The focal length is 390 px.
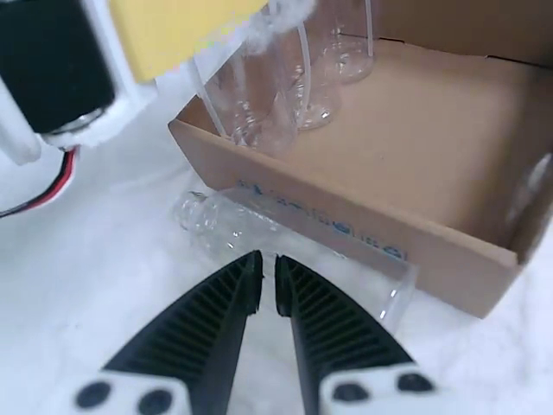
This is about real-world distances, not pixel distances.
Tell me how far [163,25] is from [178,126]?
85 mm

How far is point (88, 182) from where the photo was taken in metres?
0.243

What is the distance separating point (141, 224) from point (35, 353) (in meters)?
0.079

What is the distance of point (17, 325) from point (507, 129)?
28.9 cm

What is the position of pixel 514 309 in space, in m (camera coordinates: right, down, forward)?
(0.104, 0.046, 0.176)

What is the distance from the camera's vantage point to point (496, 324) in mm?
174

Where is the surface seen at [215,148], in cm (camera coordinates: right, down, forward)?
(-3.3, -2.8, 18.6)

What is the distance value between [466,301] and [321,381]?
0.115m

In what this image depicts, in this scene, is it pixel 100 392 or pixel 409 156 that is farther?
pixel 409 156

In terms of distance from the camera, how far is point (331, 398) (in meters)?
0.075

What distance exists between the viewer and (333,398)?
7.5 centimetres

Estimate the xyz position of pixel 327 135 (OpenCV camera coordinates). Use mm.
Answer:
(28, -48, 257)

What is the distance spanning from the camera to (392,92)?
0.262 meters

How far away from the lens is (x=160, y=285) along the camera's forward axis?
0.197 metres

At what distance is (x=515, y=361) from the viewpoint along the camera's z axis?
16.4 cm

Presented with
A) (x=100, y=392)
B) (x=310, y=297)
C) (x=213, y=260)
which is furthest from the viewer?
(x=213, y=260)

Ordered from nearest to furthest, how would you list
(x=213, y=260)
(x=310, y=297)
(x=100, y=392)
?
(x=100, y=392) → (x=310, y=297) → (x=213, y=260)

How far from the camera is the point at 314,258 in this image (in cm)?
20.5

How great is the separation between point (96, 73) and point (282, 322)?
0.423 feet

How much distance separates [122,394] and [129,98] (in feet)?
0.265

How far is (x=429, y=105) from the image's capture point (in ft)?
0.818

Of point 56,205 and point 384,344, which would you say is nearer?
point 384,344
